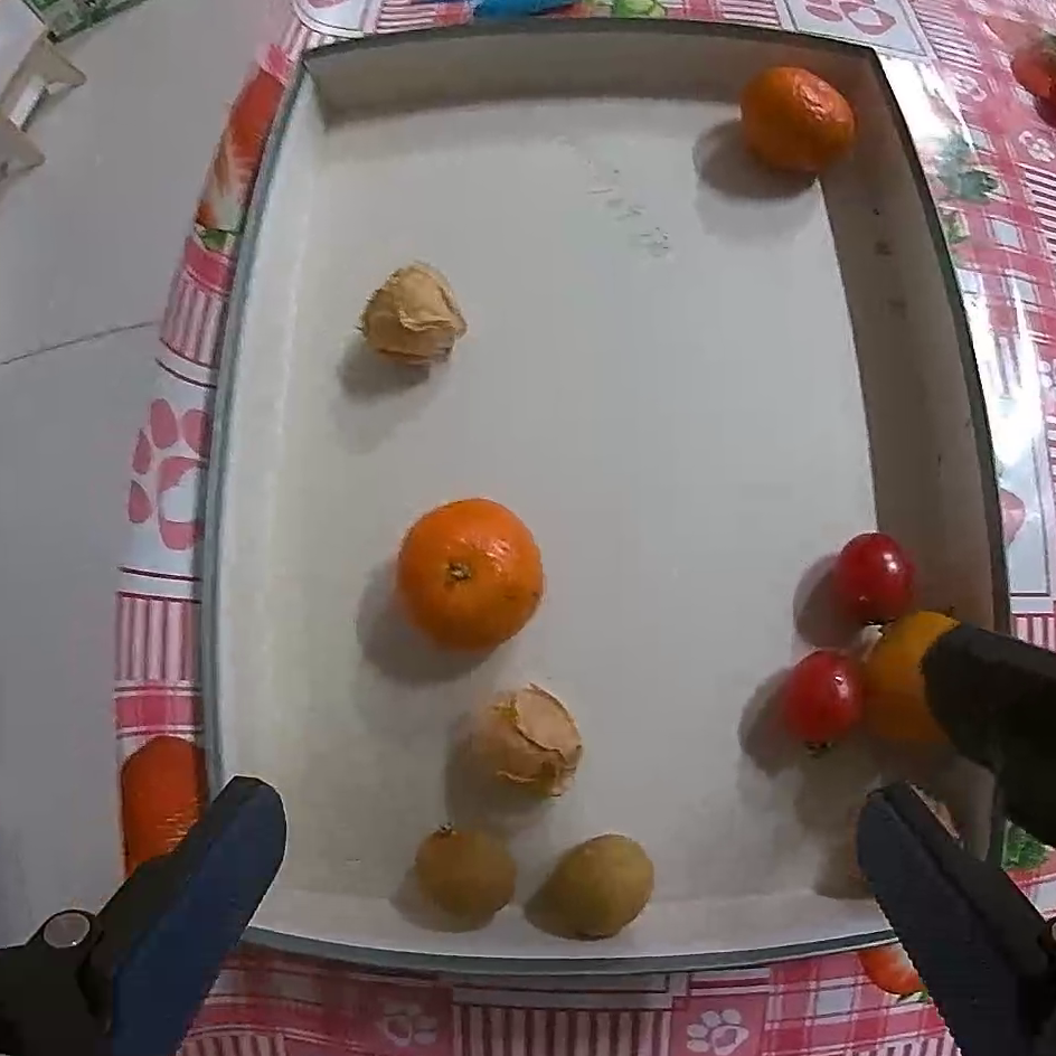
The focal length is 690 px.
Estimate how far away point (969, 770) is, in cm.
16.5
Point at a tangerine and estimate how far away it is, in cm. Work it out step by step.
Location: (470, 561)
Edge pixels: (470, 499), (470, 649)
Apparent size = 649 - 499 = 150 px
Physical size ≈ 3.7 cm
Depth = focal length * physical size / apparent size = 690 * 3.7 / 150 = 17.0 cm
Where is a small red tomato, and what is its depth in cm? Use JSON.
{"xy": [874, 575], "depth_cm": 17.1}
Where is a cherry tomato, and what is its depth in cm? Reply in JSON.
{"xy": [818, 707], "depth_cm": 16.9}
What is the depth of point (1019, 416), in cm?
19.5
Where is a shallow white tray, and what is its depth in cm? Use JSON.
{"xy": [713, 368], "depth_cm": 19.6}
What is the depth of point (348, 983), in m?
0.183
